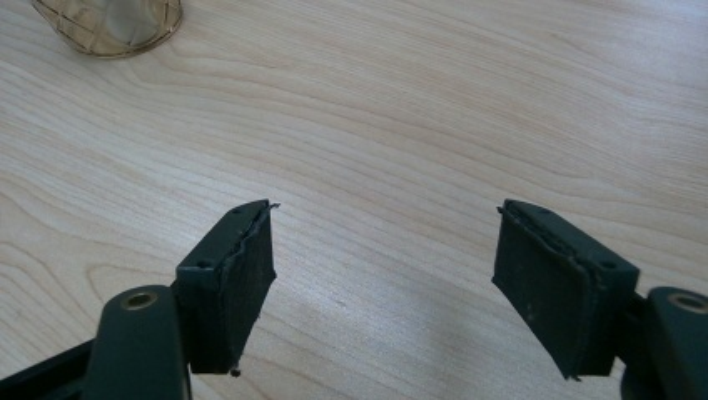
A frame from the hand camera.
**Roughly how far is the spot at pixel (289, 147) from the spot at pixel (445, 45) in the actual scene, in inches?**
That's roughly 4.3 in.

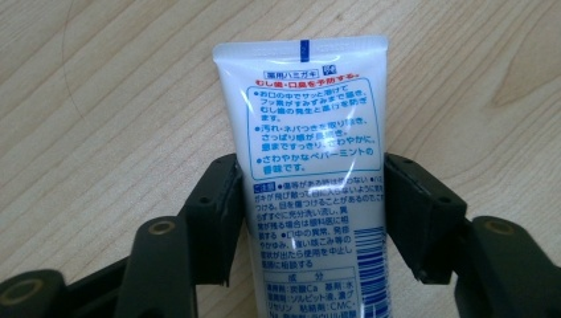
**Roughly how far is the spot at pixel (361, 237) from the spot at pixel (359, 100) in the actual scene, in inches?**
That's roughly 1.7 in.

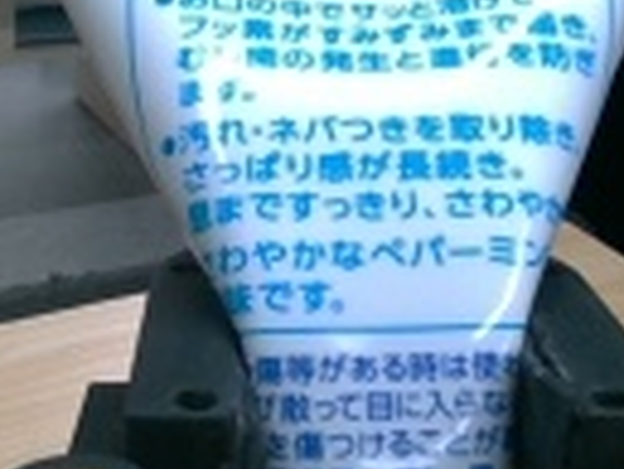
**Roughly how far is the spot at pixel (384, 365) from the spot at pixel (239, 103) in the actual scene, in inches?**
That's roughly 1.0 in.

